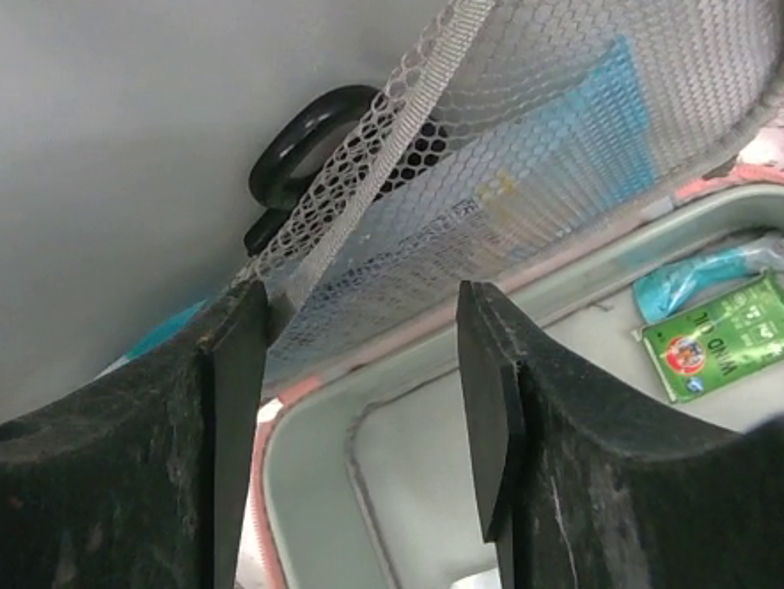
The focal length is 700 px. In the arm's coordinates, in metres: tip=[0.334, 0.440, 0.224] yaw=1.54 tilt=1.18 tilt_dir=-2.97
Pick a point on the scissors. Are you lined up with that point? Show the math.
Scissors: pixel (311, 135)
Going straight down, the gripper lands at: (363, 294)
Offset right in the picture ~ 0.006 m (measured in the arm's xy plane; from this camera angle, the point appears left of the landing spot)
Offset up in the picture ~ 0.024 m
Picture right, in the arm's axes = (cos(yaw), sin(yaw)) = (cos(1.54), sin(1.54)) = (0.031, 1.000)
Picture up, in the arm's axes = (-sin(yaw), cos(yaw)) = (-1.000, 0.031)
Move = offset right * picture right + offset up * picture up = 0.006 * (0.031, 1.000) + 0.024 * (-1.000, 0.031) = (-0.024, 0.007) m
Target = tip + move = (0.334, 0.440) + (-0.024, 0.007) = (0.310, 0.447) m
Length of the move = sqrt((-0.024)**2 + 0.007**2) = 0.025 m
Lined up (within 0.02 m)? 0.025 >= 0.02, so no
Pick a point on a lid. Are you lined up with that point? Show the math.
Lid: pixel (82, 23)
Going straight down, the gripper lands at: (363, 294)
Offset right in the picture ~ -0.006 m
Offset up in the picture ~ 0.029 m
Picture right, in the arm's axes = (cos(yaw), sin(yaw)) = (cos(1.54), sin(1.54)) = (0.031, 1.000)
Picture up, in the arm's axes = (-sin(yaw), cos(yaw)) = (-1.000, 0.031)
Move = offset right * picture right + offset up * picture up = -0.006 * (0.031, 1.000) + 0.029 * (-1.000, 0.031) = (-0.029, -0.005) m
Target = tip + move = (0.334, 0.440) + (-0.029, -0.005) = (0.305, 0.435) m
Length of the move = sqrt((-0.029)**2 + (-0.005)**2) = 0.029 m
Lined up (within 0.02 m)? 0.029 >= 0.02, so no
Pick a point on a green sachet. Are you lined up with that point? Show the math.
Green sachet: pixel (729, 337)
Going straight down, the gripper lands at: (363, 294)
Offset right in the picture ~ 0.072 m
Offset up in the picture ~ -0.001 m
Picture right, in the arm's axes = (cos(yaw), sin(yaw)) = (cos(1.54), sin(1.54)) = (0.031, 1.000)
Picture up, in the arm's axes = (-sin(yaw), cos(yaw)) = (-1.000, 0.031)
Move = offset right * picture right + offset up * picture up = 0.072 * (0.031, 1.000) + (-0.001) * (-1.000, 0.031) = (0.003, 0.072) m
Target = tip + move = (0.334, 0.440) + (0.003, 0.072) = (0.337, 0.512) m
Length of the move = sqrt(0.003**2 + 0.072**2) = 0.072 m
Lined up (within 0.02 m)? 0.072 >= 0.02, so no
